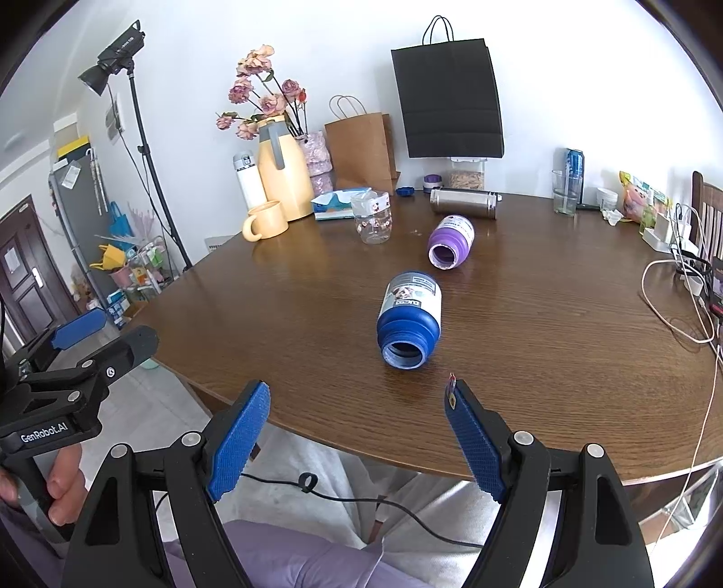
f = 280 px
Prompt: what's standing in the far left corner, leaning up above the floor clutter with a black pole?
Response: a lamp on a stand

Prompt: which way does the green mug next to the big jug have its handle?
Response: The mug by the jug is pale yellow-orange, not green, and its handle points left.

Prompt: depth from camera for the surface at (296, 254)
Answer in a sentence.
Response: The range from the camera to the surface at (296, 254) is 0.547 m.

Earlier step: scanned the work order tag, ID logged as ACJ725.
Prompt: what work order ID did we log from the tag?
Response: ACJ725

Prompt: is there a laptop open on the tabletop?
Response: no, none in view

